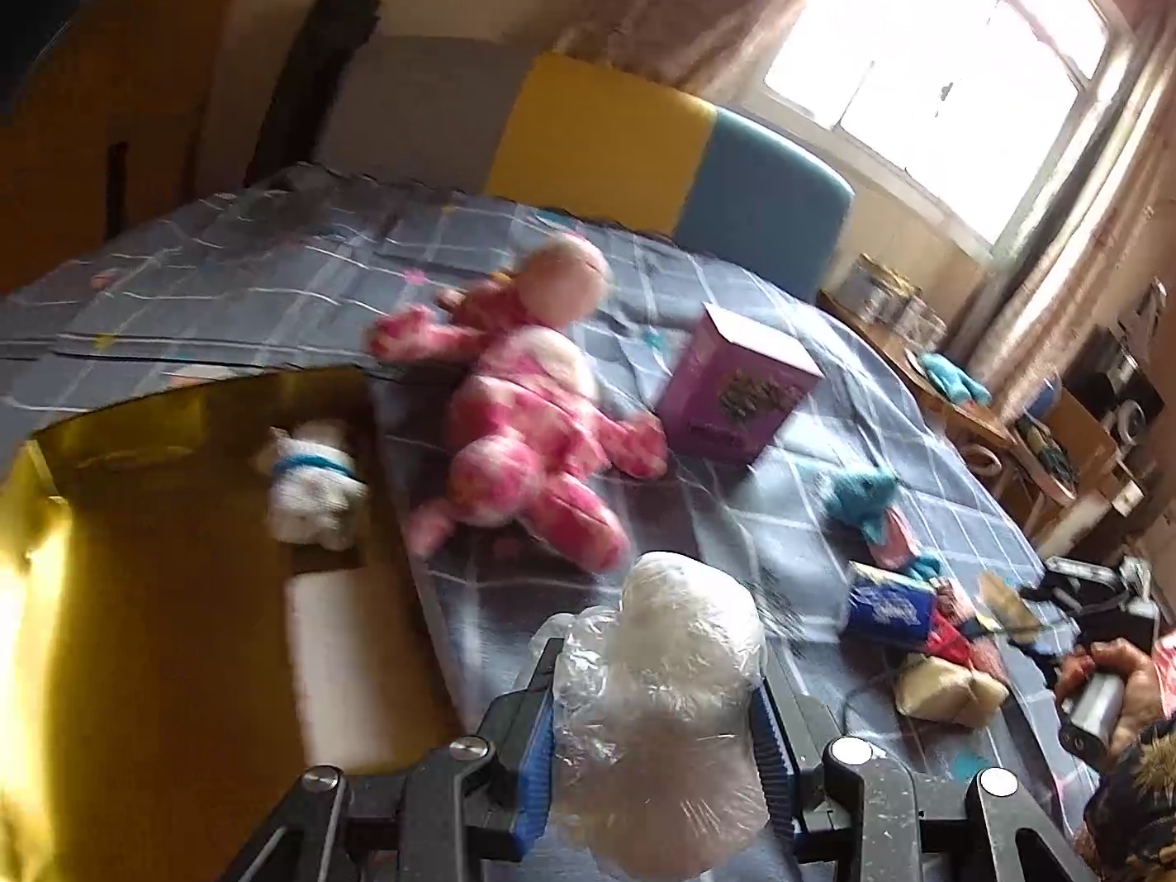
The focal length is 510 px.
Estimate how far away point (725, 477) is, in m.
0.452
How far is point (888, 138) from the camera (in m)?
1.078
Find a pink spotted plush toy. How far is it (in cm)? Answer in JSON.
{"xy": [561, 447], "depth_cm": 28.7}
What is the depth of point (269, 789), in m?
0.142
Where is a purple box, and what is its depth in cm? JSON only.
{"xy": [741, 376], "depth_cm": 39.1}
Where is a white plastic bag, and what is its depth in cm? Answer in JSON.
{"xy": [658, 786], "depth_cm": 9.6}
